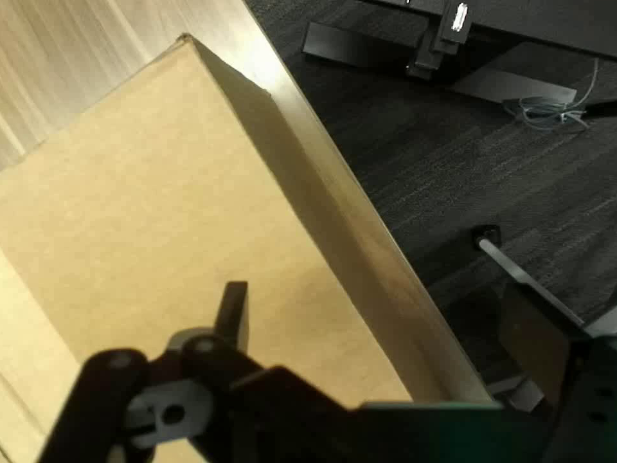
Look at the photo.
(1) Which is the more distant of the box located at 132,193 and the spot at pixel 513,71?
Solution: The spot at pixel 513,71.
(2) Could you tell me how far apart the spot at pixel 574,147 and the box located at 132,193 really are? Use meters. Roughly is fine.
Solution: Looks like 1.19 meters.
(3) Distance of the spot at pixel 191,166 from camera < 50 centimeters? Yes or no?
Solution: Yes.
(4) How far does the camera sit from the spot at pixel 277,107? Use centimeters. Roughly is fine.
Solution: About 47 centimeters from the camera.
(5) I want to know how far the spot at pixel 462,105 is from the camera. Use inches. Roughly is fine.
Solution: About 45 inches from the camera.
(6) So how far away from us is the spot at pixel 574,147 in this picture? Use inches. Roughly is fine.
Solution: The camera is 45 inches from the spot at pixel 574,147.
